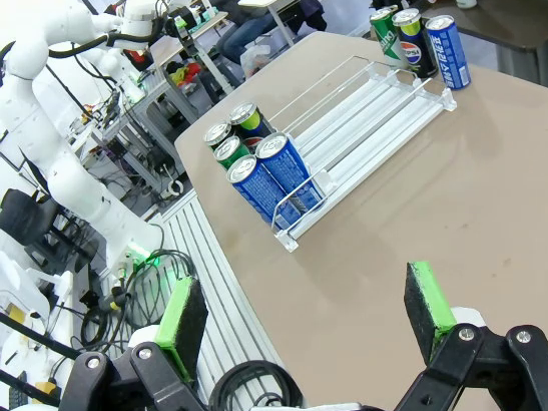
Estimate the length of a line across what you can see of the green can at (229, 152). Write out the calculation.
Real size ≈ 4.9 cm
Edge pixels: (217, 161), (242, 143)
Size in pixels = √((242 - 217)² + (161 - 143)²) = 31 px
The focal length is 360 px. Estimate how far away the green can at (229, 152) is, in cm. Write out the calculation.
Distance from the camera = focal length · real size / size in pixels = 360 · 4.9 / 31 = 56.9 cm
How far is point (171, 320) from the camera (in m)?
0.10
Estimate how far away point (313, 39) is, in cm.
110.5
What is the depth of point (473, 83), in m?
0.62
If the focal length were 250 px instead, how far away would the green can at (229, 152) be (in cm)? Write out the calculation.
Distance from the camera = focal length · real size / size in pixels = 250 · 4.9 / 31 = 39.5 cm
